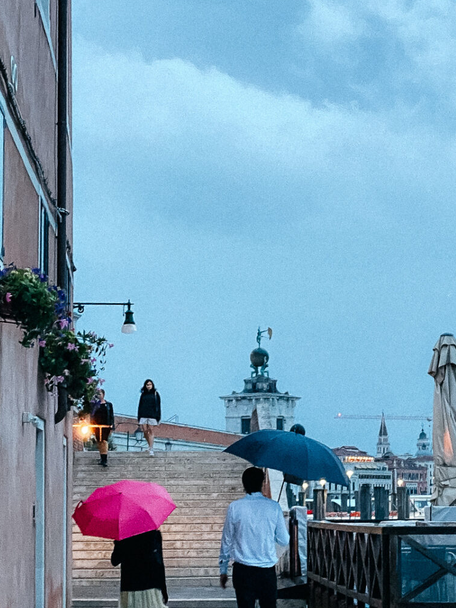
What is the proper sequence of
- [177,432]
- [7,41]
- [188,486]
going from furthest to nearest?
[177,432] → [188,486] → [7,41]

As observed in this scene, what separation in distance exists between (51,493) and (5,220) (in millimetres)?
4859

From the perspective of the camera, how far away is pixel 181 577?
24.0 m

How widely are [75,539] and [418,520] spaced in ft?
20.4

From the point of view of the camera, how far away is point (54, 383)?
13402mm

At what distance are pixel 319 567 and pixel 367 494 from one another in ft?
15.9

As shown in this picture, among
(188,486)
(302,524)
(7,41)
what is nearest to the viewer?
(7,41)

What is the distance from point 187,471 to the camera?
30.6 meters

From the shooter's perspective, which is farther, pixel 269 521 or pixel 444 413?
pixel 444 413

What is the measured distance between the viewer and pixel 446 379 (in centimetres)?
2311

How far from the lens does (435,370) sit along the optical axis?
76.2ft

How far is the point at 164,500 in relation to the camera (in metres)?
12.0

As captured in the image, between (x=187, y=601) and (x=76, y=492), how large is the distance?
8154mm

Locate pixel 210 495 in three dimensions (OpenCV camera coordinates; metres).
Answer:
(-0.35, 3.87, 28.47)

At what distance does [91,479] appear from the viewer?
29.6 m

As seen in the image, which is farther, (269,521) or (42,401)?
(42,401)

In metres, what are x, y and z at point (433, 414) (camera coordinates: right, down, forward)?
(3.35, 1.81, 22.84)

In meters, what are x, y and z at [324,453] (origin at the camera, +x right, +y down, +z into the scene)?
(0.91, 1.42, 13.34)

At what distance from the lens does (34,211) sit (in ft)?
45.3

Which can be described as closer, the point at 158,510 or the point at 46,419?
the point at 158,510

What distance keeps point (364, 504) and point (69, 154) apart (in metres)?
8.59

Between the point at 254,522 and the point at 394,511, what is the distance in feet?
68.9

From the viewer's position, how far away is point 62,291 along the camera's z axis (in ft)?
36.9
